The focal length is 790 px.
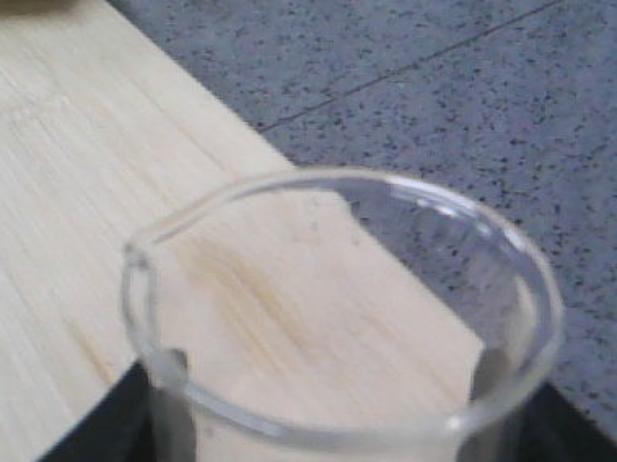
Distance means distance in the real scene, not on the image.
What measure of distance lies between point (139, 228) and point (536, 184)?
11.7 centimetres

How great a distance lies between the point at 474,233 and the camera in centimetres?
12.9

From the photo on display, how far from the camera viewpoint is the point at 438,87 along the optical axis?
0.279 meters

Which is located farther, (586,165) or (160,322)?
(586,165)

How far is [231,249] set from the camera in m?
0.124

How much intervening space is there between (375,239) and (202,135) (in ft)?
0.370

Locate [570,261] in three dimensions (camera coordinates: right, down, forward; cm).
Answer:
(7.1, 0.8, 21.3)

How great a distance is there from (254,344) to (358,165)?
13.7cm

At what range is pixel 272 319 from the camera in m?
0.120

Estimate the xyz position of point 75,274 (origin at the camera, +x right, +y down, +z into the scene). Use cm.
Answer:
(-5.5, 1.0, 19.2)

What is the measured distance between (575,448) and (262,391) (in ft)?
0.143

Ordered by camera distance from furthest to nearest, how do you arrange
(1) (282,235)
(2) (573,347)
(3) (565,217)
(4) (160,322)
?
1. (3) (565,217)
2. (2) (573,347)
3. (1) (282,235)
4. (4) (160,322)

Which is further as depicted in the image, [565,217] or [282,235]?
[565,217]

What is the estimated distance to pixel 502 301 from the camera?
0.124 metres

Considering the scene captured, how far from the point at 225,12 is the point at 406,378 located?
24.3 centimetres

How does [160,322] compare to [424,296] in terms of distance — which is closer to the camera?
[160,322]

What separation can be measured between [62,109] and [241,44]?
8.6cm

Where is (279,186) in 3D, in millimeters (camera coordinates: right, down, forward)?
(-5, -7, 123)

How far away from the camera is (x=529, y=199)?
233 millimetres

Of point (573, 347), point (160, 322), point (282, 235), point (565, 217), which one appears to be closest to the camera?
point (160, 322)

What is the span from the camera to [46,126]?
0.237 m

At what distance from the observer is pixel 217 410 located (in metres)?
0.062

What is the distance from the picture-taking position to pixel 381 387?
0.370 feet
